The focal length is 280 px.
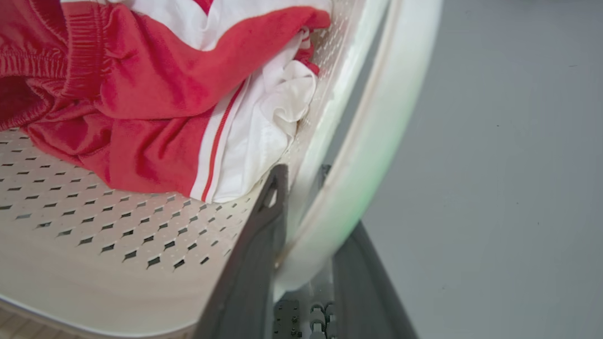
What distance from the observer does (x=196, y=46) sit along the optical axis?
0.169m

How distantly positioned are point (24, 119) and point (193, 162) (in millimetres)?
134

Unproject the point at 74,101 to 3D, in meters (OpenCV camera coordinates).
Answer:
(-0.164, -0.049, 0.190)

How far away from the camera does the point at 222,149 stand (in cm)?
19.2

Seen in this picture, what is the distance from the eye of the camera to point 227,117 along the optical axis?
0.618 ft

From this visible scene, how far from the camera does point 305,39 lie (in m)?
0.183

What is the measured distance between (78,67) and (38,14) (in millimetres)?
48

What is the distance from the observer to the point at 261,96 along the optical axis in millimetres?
185

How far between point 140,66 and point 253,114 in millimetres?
77

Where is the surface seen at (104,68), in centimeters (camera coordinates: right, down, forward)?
(-13.0, -6.7, 17.4)

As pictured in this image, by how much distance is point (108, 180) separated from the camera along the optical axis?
0.202 metres

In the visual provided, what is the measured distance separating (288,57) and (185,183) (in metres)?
0.115

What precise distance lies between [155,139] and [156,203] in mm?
46

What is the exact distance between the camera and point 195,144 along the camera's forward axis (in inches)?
7.57

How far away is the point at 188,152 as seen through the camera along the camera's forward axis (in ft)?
0.635

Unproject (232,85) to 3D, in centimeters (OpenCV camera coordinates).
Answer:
(-4.4, -5.4, 17.3)

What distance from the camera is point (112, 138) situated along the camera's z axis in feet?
0.627
